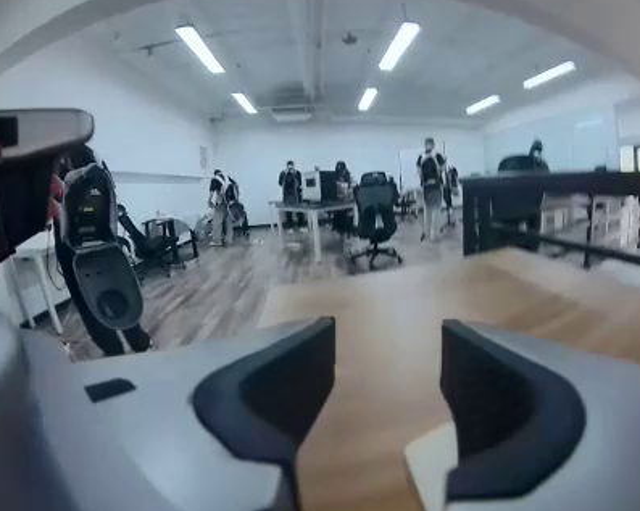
(1) The spot at pixel (x=195, y=261) is further than the spot at pixel (x=365, y=268) by how much? Measure in feet.
Solution: 2.8 ft
(2) The spot at pixel (x=331, y=97) is further than the spot at pixel (x=579, y=182) by how much? Measure in feet.
Solution: 15.2 ft
(3) Work out which of the spot at pixel (x=247, y=152) and the spot at pixel (x=387, y=252) is closer to the camera.
Solution: the spot at pixel (x=387, y=252)
(4) Let me know the depth of the spot at pixel (x=218, y=157). Measure in feet.
Solution: 18.6 ft
(5) Any idea how far the spot at pixel (x=579, y=182) is from the spot at pixel (x=331, y=97)? Measure in feet.
Solution: 19.3 ft
